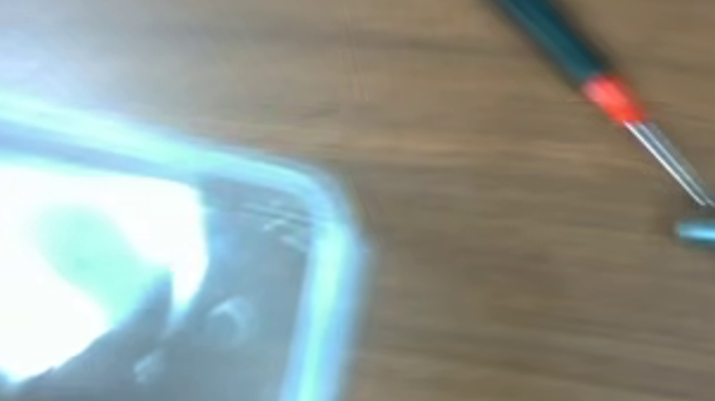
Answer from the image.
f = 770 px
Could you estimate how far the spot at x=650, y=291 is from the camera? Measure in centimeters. About 30.7 centimeters.
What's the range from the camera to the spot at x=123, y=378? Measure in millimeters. About 356 millimeters.
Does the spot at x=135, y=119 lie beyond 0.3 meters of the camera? Yes.
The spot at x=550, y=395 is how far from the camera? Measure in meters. About 0.312 meters.
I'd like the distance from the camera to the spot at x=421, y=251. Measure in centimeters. About 33.3 centimeters.
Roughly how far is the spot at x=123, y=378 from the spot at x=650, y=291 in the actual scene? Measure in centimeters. About 23.3 centimeters.
